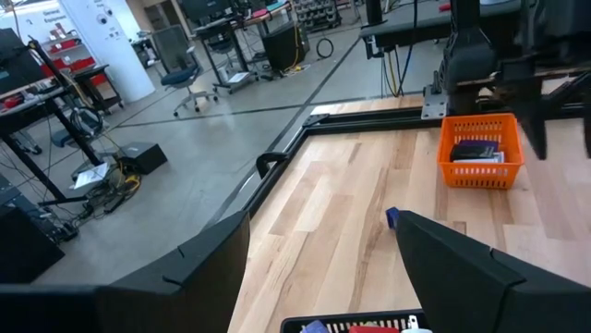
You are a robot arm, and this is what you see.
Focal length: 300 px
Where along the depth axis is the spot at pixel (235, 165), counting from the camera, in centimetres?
around 279.6 centimetres

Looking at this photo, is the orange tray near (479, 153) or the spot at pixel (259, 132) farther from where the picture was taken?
the spot at pixel (259, 132)

